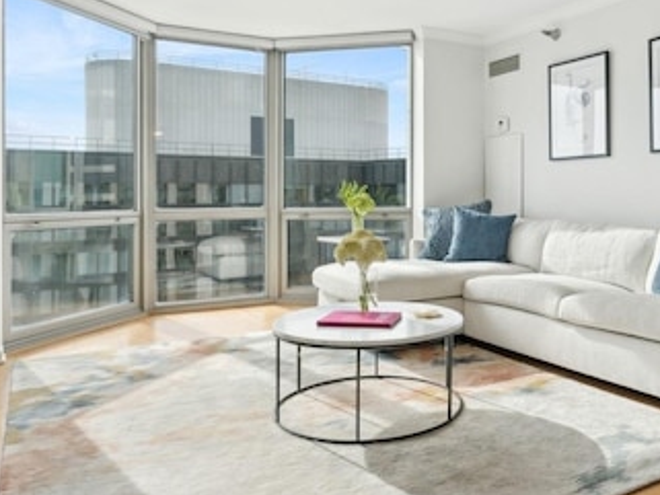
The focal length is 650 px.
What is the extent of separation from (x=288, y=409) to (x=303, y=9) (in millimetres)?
3309

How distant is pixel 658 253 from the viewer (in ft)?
11.7

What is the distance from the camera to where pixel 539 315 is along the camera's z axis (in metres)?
3.66

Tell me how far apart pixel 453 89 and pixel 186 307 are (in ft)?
10.0

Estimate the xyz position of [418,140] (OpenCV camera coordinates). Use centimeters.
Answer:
(81, -98, 585)

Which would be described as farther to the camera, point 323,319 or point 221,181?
point 221,181

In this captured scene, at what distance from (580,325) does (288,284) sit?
3.41 m

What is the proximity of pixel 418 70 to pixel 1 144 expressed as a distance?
3235mm

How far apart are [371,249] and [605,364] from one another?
1355 millimetres

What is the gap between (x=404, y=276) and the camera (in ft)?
13.8

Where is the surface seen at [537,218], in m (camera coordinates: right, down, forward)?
(1.72, -0.24, 5.20)

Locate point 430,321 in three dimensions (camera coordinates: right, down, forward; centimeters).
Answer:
(47, 34, 297)

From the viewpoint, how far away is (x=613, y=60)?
4413 mm

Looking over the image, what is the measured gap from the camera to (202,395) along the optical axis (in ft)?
11.3

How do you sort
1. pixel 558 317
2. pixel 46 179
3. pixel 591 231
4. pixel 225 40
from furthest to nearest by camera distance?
pixel 225 40 > pixel 46 179 > pixel 591 231 > pixel 558 317

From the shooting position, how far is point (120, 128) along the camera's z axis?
5624 mm

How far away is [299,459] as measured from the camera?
2573 mm

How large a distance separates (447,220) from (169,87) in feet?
8.91

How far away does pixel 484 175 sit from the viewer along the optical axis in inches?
233

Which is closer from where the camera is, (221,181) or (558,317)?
(558,317)

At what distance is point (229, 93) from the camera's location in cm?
614

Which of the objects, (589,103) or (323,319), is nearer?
(323,319)

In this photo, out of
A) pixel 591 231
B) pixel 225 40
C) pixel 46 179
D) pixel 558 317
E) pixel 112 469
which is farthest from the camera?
pixel 225 40
